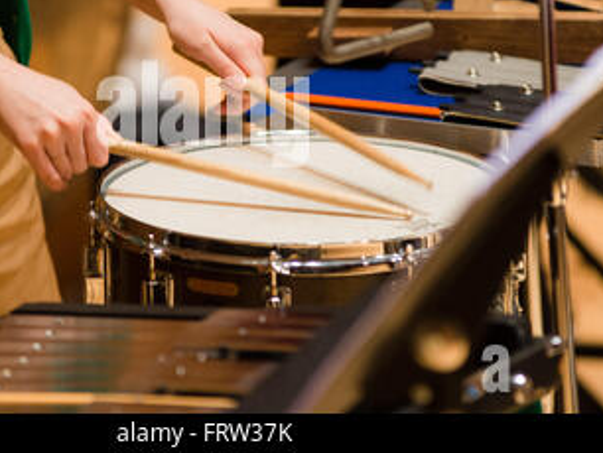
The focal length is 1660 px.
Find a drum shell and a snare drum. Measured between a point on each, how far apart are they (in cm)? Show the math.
Drum shell: at (239, 262), depth ≈ 143.6 cm
Snare drum: at (267, 227), depth ≈ 149.3 cm
Offset across the image ≈ 3.8 cm
Depth offset = 149.3 − 143.6 = 5.7 cm
Total distance = √(offset across the image² + depth offset²) = √(3.8² + 5.7²) = 6.9 cm
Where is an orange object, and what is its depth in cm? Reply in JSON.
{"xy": [369, 105], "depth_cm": 187.8}
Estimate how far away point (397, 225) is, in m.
1.48
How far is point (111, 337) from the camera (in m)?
1.17
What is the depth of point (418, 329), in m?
1.02
